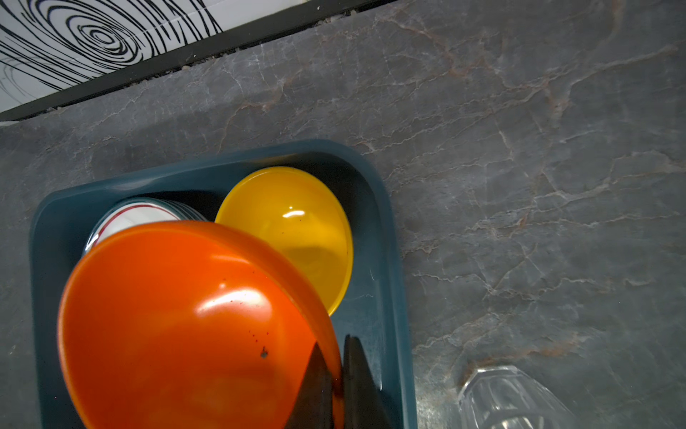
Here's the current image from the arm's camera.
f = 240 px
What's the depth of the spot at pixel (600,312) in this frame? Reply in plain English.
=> I'd say 16.6 centimeters.
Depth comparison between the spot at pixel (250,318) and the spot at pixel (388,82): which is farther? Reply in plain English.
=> The spot at pixel (388,82) is more distant.
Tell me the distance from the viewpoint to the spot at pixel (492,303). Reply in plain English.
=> It's about 18.5 centimeters away.
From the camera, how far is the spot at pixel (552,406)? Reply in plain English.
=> Somewhere near 17.4 centimeters.
